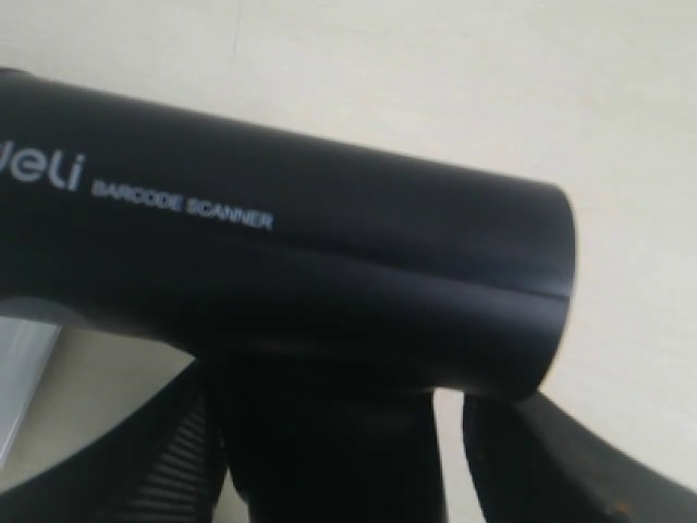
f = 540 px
Question: Give the depth of the spot at (266, 363) relative to the camera. Reply in plain English.
Answer: The spot at (266, 363) sits about 87 millimetres away.

Question: From the camera's point of view, which is nearer: the spot at (428, 366) or the spot at (528, 41)? Reply in plain English.
Answer: That would be the spot at (428, 366).

Question: How far off is the spot at (576, 143) from whoever took this picture? Reply in plain English.
Answer: The camera is 202 millimetres from the spot at (576, 143).

Question: In the actual world, the spot at (528, 41) is how far from the spot at (595, 179)? Reply in plain English.
Answer: They're about 61 millimetres apart.

Question: How far does the spot at (428, 366) sit from the spot at (576, 143)? Reply in plain English.
Answer: Estimated: 152 millimetres.

